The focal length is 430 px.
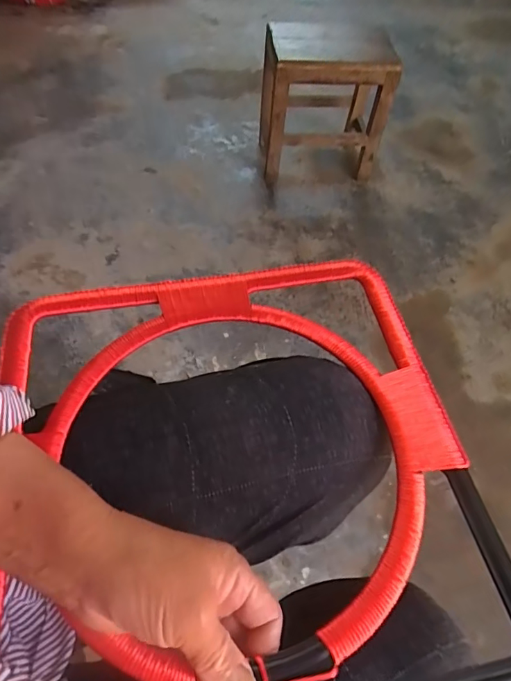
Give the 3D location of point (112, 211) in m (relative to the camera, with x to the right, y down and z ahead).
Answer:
(-0.341, -0.308, 1.030)

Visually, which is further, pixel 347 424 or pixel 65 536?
pixel 347 424

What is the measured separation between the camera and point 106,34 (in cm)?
152.5

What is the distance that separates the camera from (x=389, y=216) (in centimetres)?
107.3

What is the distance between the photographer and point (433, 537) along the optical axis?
67.3 cm

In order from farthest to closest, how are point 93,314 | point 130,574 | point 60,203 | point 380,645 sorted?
point 60,203
point 93,314
point 380,645
point 130,574

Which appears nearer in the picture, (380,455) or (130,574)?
(130,574)

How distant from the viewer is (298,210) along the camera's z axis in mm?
1072

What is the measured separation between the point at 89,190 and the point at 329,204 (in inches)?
23.16

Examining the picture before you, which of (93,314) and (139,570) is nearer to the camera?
(139,570)

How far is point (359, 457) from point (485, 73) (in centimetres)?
171.3

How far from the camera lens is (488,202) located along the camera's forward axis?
1118mm

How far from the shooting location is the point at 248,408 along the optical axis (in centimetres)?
31.8

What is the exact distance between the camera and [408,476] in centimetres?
30.5

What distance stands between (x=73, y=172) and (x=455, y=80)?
4.301 feet

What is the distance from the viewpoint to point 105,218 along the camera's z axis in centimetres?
104.0

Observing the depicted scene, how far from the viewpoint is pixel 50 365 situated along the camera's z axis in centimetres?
79.9

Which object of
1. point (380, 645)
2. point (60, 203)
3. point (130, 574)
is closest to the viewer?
point (130, 574)

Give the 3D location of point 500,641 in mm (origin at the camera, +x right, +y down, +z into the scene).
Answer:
(335, 411, 591)

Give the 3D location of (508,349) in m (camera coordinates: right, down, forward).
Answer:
(0.513, 0.018, 0.878)

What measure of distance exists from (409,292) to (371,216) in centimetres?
24.1

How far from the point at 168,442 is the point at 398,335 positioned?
0.211 metres

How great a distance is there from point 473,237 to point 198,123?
0.784m
